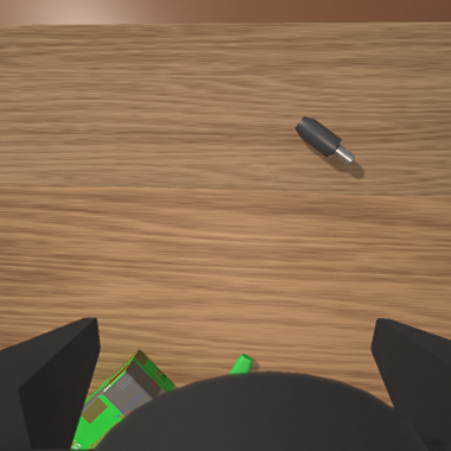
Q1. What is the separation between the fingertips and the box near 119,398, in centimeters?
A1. Something like 12.6 centimeters.

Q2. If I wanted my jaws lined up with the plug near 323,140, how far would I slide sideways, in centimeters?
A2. 5.8 centimeters to the right, more or less.

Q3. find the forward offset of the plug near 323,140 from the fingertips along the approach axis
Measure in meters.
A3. Estimated 0.106 meters.

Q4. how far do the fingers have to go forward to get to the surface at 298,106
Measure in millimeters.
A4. Close to 127 millimeters.

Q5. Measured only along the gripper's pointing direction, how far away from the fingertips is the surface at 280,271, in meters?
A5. Close to 0.098 meters.

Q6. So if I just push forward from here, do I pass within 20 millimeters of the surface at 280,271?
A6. no

